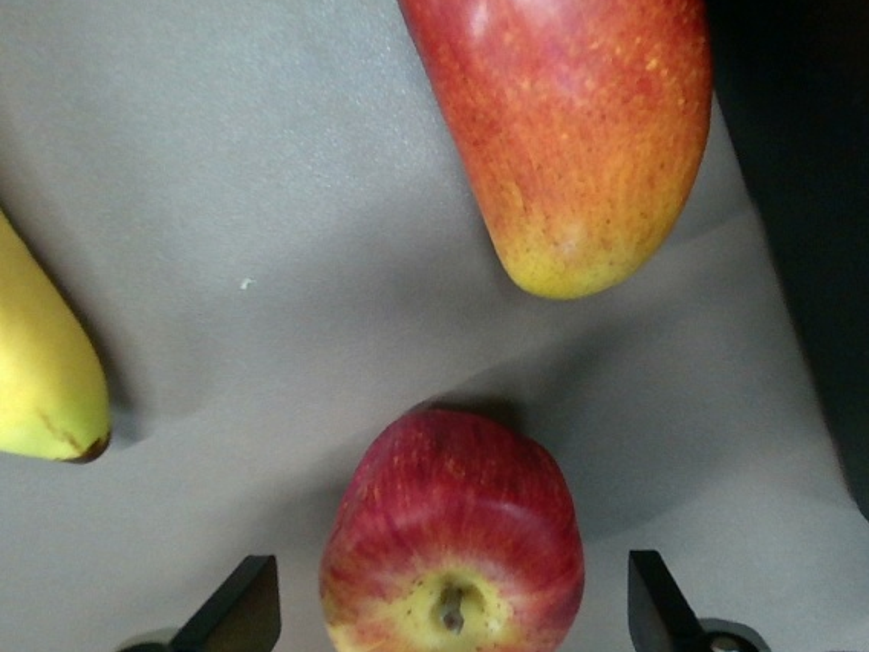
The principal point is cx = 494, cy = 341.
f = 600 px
- Taking the point where the gripper's fingers meet when closed as the origin, give the x, y, z location of the banana in centimeters along the camera axes, x right, y down, z forward.
= -10.7, -4.2, -0.8
- Relative to the point where the closed fingertips meet, find the position of the apple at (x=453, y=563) along the camera axes x right, y down, z forward. Give the answer in centimeters.
= 0.1, -1.1, -2.8
